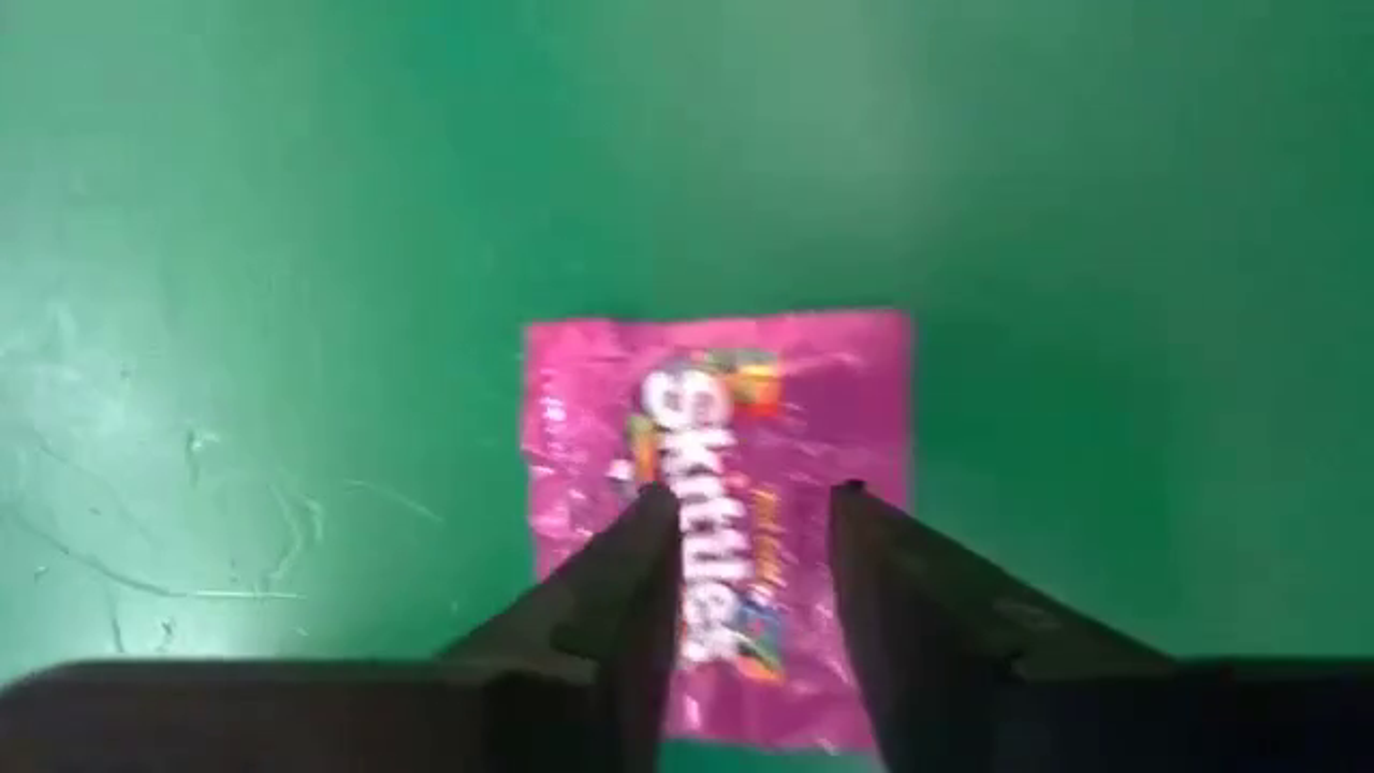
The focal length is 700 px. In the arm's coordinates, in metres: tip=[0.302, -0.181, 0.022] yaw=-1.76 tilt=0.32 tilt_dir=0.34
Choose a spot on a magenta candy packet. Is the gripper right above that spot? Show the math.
Magenta candy packet: pixel (720, 484)
Spot straight below the gripper: (764, 495)
Gap right in the picture: about -0.007 m
Gap up in the picture: about 0.002 m
Picture right, in the arm's axes = (cos(yaw), sin(yaw)) = (cos(-1.76), sin(-1.76)) = (-0.188, -0.982)
Picture up, in the arm's axes = (-sin(yaw), cos(yaw)) = (0.982, -0.188)
Move = gap right * picture right + gap up * picture up = -0.007 * (-0.188, -0.982) + 0.002 * (0.982, -0.188) = (0.003, 0.006) m
New position = tip + move = (0.302, -0.181) + (0.003, 0.006) = (0.305, -0.175) m
Length of the move = sqrt(0.003^2 + 0.006^2) = 0.007 m
Lined up (within 0.02 m)? 0.007 < 0.02, so yes
